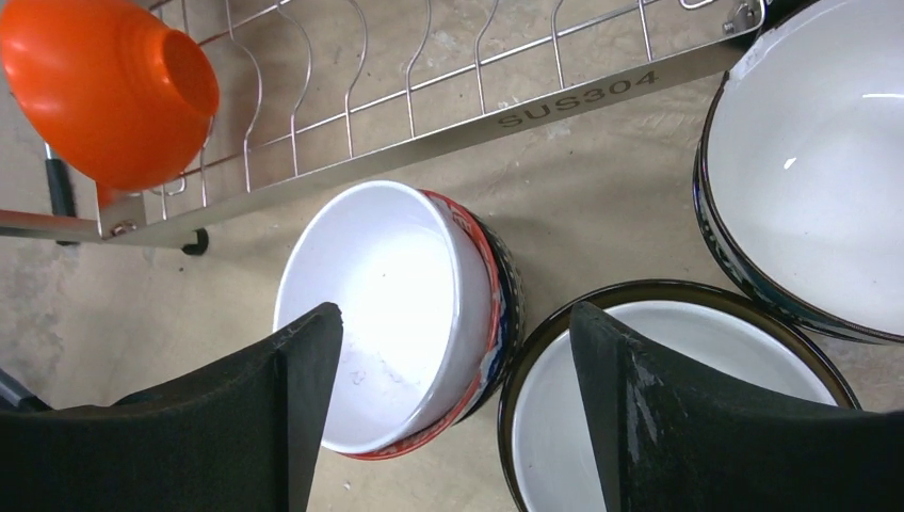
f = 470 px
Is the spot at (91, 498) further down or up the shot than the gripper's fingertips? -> Down
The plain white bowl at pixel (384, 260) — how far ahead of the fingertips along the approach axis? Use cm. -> About 5.4 cm
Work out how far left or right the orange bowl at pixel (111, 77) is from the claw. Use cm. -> Left by 17.3 cm
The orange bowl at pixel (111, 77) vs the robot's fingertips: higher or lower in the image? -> Higher
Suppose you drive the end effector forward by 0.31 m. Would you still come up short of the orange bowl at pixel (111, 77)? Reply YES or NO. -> NO
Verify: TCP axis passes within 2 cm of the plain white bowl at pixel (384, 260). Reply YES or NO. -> NO
